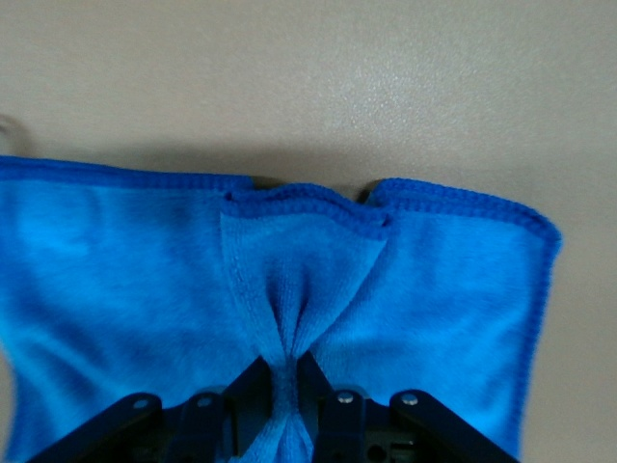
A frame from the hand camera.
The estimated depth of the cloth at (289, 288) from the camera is 14.1cm.
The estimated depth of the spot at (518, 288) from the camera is 15.2cm.
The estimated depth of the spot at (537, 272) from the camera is 15.0cm.
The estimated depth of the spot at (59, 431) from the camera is 16.7cm.
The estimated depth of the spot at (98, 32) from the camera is 13.4cm.
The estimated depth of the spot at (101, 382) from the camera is 16.2cm.
